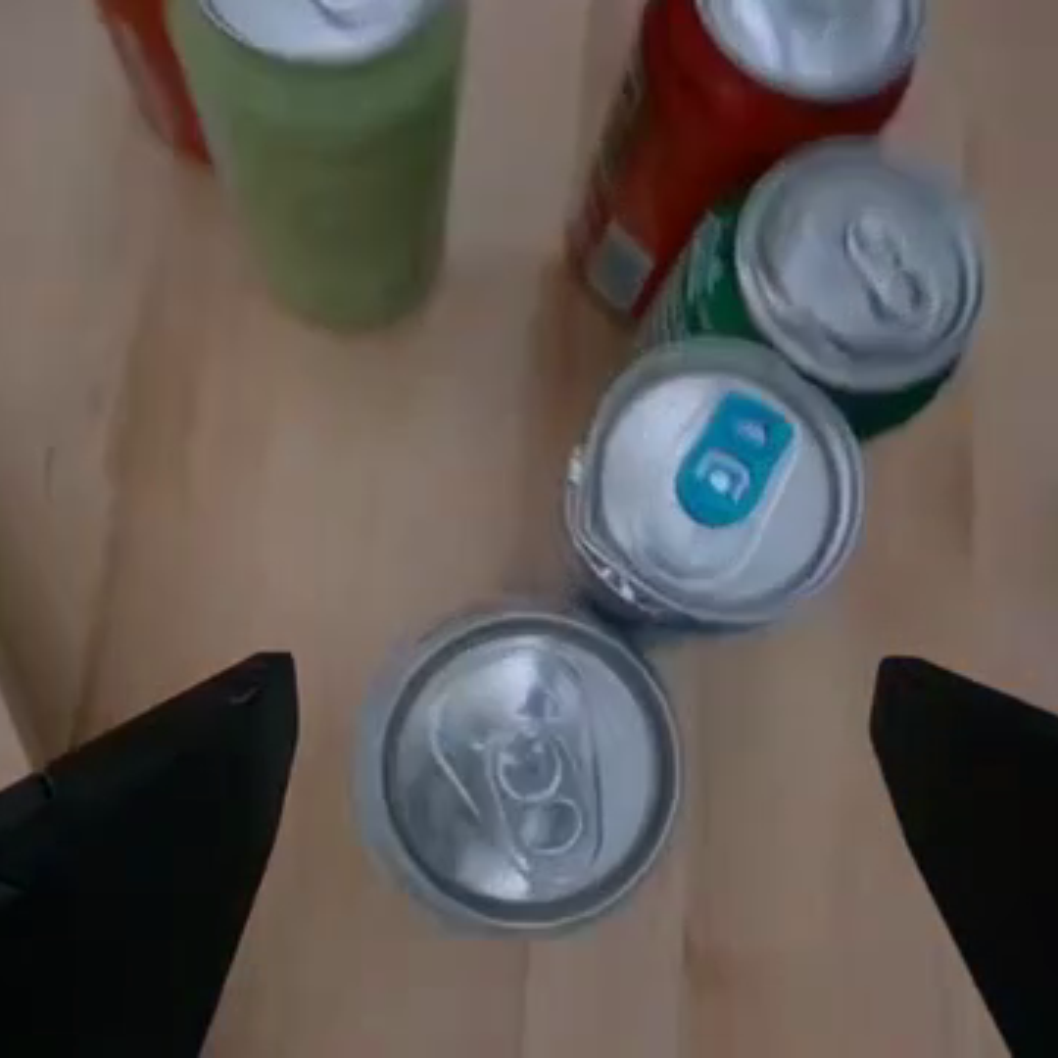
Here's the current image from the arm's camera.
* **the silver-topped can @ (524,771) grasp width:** 0.059 m
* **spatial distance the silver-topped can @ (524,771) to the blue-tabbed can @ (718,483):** 0.062 m
